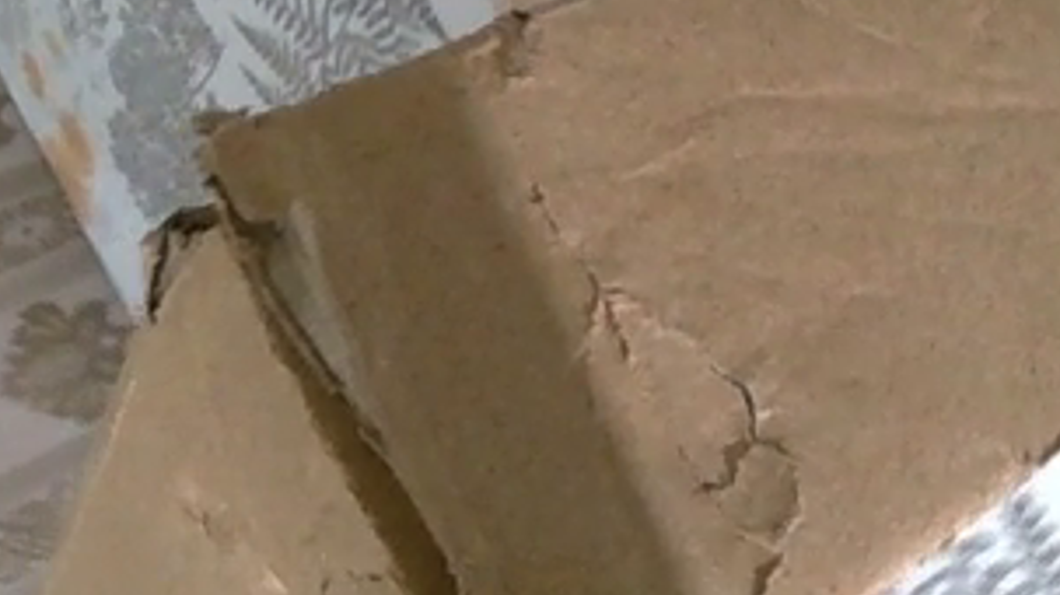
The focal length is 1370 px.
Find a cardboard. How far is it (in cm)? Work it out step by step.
Location: (708, 278)
Edges: (499, 25), (918, 555)
Size in pixels = sqrt((918 - 499)**2 + (555 - 25)**2) = 676 px
Real size ~ 5.1 cm
Distance = focal length * real size / size in pixels = 1370 * 5.1 / 676 = 10.3 cm
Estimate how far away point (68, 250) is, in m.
0.73
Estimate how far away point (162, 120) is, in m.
0.52
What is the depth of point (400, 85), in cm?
9.9
